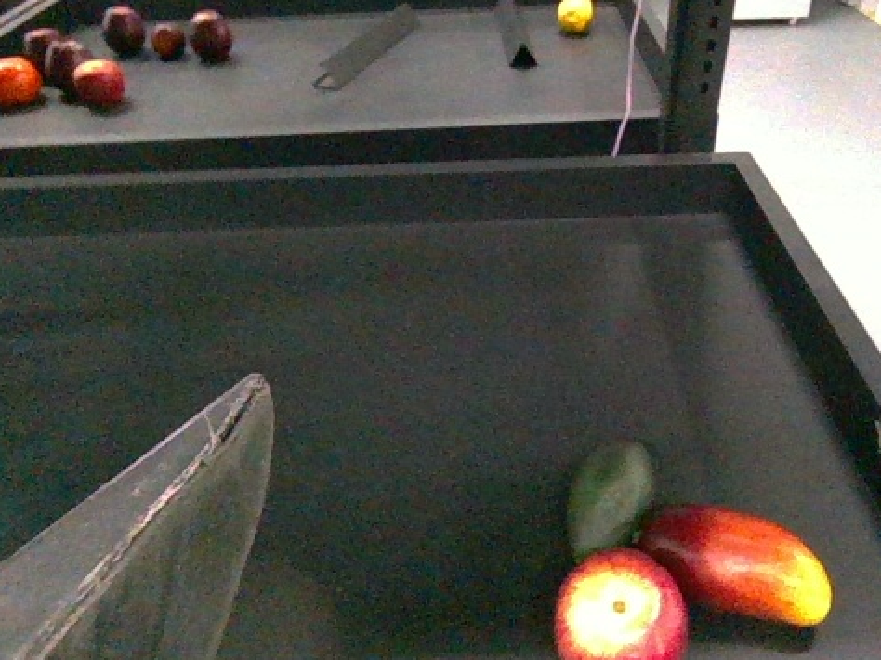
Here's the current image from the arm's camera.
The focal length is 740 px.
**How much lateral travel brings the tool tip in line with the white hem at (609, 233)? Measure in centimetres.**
can't see any white hem

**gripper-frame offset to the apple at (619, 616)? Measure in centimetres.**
5.1 right, 32.6 down and 18.1 forward

